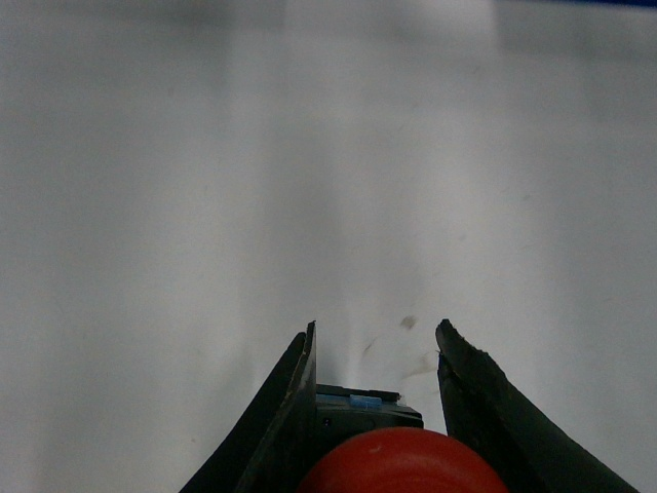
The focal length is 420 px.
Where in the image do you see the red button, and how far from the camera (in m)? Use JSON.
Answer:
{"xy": [399, 462], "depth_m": 0.063}

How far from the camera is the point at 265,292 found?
0.532 ft

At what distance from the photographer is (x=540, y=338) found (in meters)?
0.170

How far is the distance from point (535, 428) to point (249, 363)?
10.8 centimetres

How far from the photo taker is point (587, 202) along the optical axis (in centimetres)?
19.1

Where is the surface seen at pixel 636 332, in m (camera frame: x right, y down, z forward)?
(0.128, 0.032, 0.175)

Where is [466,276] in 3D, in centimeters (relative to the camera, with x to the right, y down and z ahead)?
(5.4, 0.9, 17.3)

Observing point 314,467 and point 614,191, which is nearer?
point 314,467

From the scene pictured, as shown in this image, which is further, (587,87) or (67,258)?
(587,87)

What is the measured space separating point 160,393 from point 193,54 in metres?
0.148

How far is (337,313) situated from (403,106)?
103 millimetres

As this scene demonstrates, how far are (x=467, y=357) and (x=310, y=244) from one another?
0.096 metres

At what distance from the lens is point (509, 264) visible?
17.7 cm

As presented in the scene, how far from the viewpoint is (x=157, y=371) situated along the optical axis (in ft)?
0.492

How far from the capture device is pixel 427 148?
18.9 centimetres

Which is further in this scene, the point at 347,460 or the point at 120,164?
the point at 120,164

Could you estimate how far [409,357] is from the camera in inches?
6.39

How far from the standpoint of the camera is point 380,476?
62 millimetres
